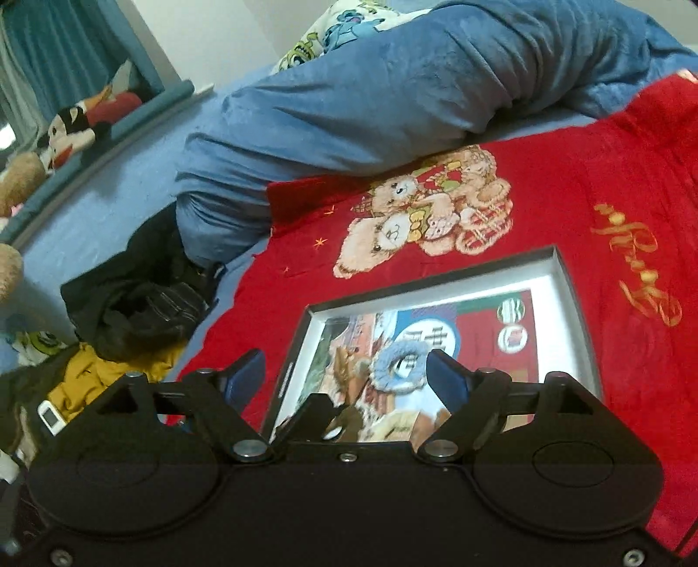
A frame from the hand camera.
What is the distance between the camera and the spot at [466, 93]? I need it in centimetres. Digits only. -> 49
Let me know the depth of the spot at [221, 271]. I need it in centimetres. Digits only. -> 73
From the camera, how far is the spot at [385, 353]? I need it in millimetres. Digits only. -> 327
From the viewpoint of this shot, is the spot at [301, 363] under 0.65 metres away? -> Yes.
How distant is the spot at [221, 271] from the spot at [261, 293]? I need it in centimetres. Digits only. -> 21
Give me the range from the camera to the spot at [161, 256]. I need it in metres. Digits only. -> 0.74
